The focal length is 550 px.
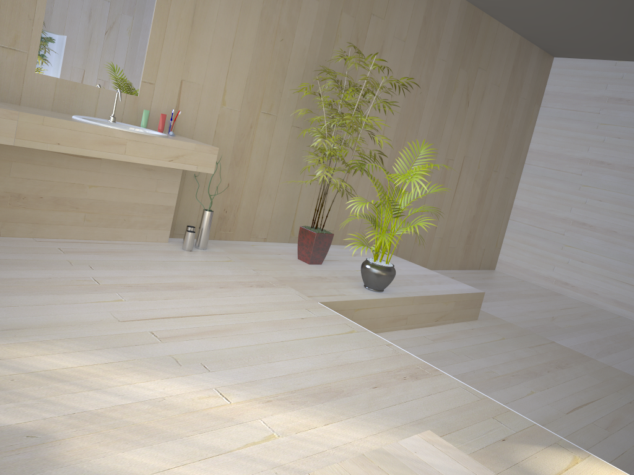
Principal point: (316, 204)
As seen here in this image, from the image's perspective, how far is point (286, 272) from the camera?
393cm

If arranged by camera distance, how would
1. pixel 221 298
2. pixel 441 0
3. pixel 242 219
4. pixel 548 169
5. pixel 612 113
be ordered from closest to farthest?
1. pixel 221 298
2. pixel 242 219
3. pixel 441 0
4. pixel 612 113
5. pixel 548 169

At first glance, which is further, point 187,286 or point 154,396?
point 187,286

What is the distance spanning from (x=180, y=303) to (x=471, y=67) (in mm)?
4654

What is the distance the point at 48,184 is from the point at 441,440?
8.90 feet

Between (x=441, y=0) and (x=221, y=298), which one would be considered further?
(x=441, y=0)

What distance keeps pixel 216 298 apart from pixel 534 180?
5.72 metres

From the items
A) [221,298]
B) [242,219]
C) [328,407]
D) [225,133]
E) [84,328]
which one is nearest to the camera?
[328,407]

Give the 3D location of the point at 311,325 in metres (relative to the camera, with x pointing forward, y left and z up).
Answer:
(2.96, 0.03, -0.65)

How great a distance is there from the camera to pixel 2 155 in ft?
10.3

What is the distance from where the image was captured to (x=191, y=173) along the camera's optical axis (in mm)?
4129

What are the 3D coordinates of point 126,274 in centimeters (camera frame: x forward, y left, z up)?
(308, 107, -39)

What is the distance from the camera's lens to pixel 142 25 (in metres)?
3.62

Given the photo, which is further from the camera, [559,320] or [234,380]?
[559,320]

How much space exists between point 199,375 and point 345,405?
1.90 feet

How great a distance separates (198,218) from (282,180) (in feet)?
2.78

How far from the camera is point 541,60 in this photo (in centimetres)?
721

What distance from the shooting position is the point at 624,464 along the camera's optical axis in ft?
9.09

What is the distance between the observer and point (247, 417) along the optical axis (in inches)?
74.5

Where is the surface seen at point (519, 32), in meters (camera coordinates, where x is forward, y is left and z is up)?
(6.59, -2.43, 2.07)

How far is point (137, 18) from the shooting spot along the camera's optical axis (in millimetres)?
3583

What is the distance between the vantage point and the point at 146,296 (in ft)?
9.22

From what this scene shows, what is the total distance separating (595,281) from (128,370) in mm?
6349
